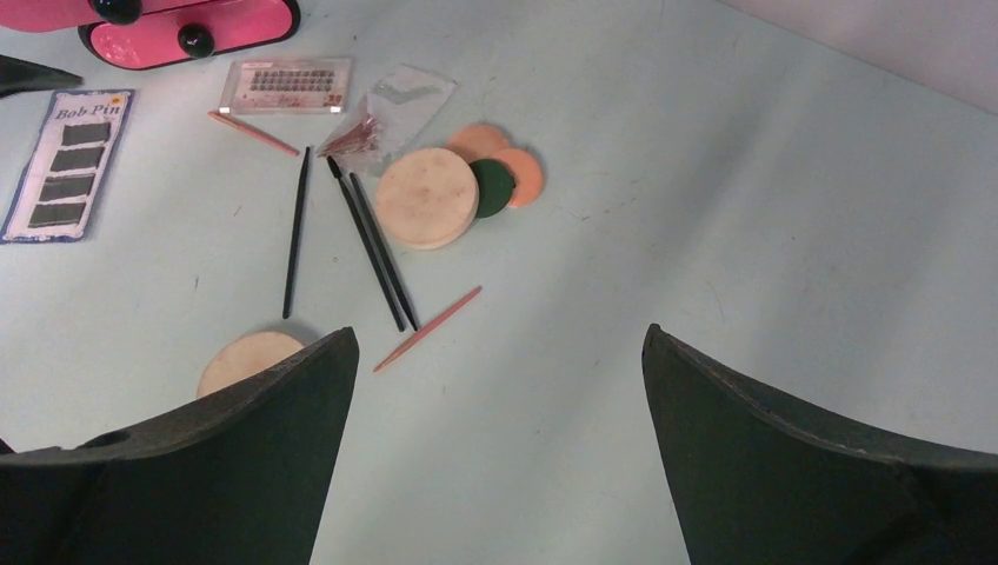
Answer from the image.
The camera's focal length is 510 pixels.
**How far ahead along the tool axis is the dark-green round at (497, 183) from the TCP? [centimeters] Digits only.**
25.2

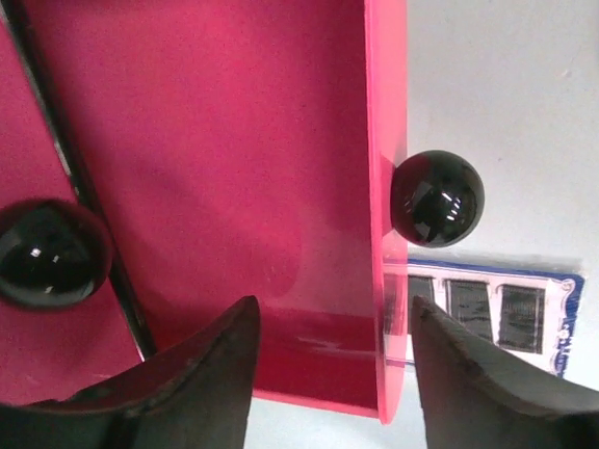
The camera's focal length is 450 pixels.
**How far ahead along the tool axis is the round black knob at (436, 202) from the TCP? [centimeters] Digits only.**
1.5

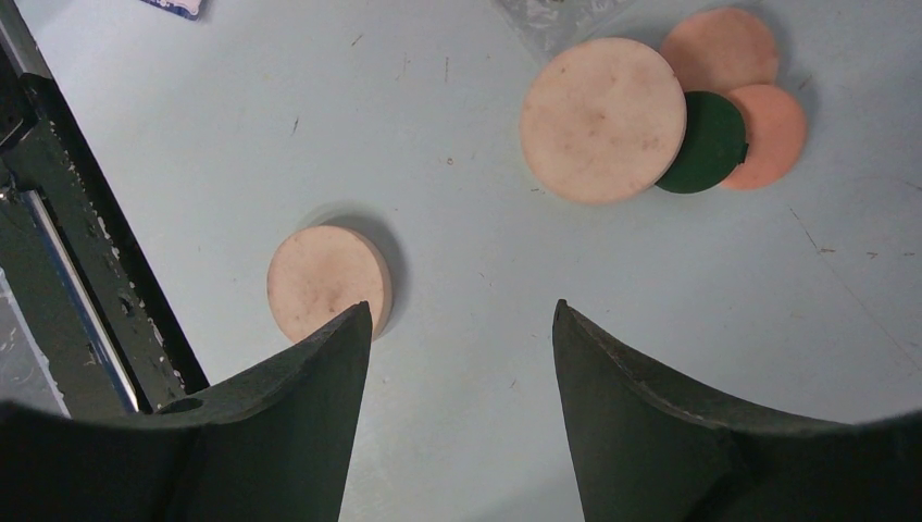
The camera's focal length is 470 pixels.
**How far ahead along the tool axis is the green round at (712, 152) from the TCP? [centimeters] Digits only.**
11.1

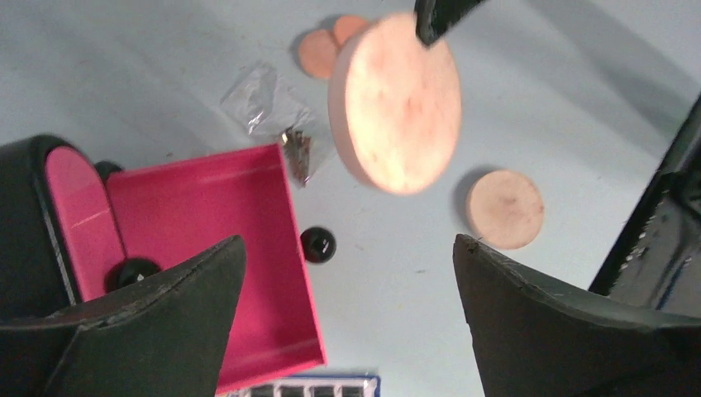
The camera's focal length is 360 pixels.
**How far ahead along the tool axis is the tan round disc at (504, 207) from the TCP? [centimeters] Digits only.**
15.9

